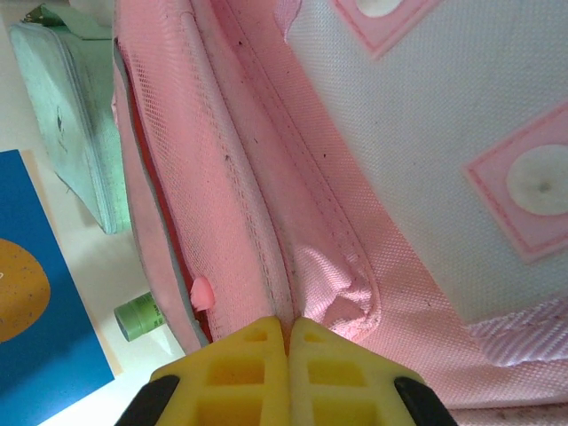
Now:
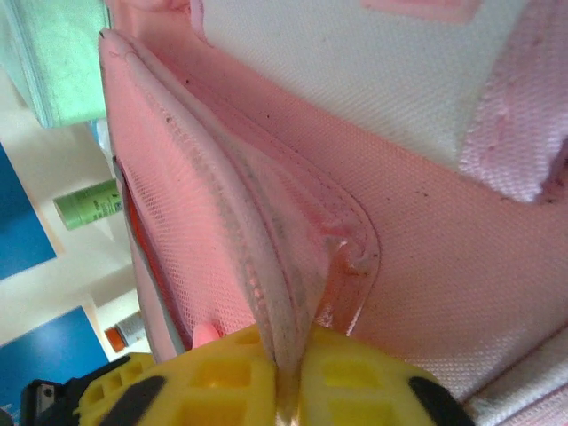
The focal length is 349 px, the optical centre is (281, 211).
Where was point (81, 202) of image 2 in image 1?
[141, 308]
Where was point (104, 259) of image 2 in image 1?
hidden
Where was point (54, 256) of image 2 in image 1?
[112, 378]
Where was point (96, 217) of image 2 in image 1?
[156, 324]
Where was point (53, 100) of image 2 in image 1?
[117, 204]
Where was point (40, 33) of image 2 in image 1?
[107, 142]
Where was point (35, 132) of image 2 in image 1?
[97, 249]
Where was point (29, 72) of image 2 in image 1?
[97, 179]
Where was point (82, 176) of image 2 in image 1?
[140, 287]
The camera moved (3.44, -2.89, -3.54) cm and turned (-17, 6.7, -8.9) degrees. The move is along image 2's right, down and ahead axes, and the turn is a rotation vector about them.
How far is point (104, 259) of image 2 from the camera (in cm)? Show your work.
Same point in image 1: hidden, so can't triangulate
Depth by eye ≈ 72.9 cm
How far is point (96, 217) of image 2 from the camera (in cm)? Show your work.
Same point in image 1: (156, 324)
Lens distortion: small
Corrected for the turn = (156, 324) rotated by (17, -6.7, 8.9) degrees = (106, 196)
Shift in y = 196 - 217 = -21 px
Pixels from centre = 196 - 211 = -15 px
Depth = (focal length × move down - pixels from centre × move ahead) / shift = (349 × (-2.89) - (-15) × (-3.54)) / (-21) = (-1008.61 - 53.1) / (-21) = -1061.71 / (-21) = 50.6 cm
